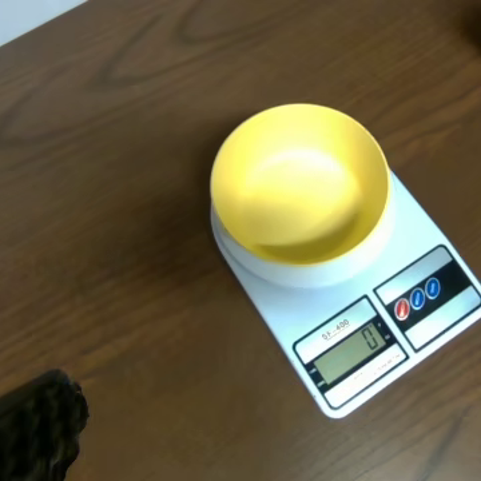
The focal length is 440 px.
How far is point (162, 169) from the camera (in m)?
0.389
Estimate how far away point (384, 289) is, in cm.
32.7
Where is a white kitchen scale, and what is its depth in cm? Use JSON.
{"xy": [358, 328], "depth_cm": 32.0}
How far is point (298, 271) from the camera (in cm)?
28.1
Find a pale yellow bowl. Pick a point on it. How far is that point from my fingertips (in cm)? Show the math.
Where the fingertips would meet: pixel (288, 394), depth ~ 9.5 cm
Pale yellow bowl: pixel (298, 171), depth ~ 33.6 cm
Ahead = object depth - fingertip depth = 33.6 - 9.5 = 24.1 cm
Right of the fingertips ~ 0.6 cm
Down from the fingertips ~ -8.7 cm
Straight-line distance = sqrt(ahead**2 + right**2 + down**2) = sqrt(24.1**2 + 0.6**2 + (-8.7)**2) = 25.6 cm
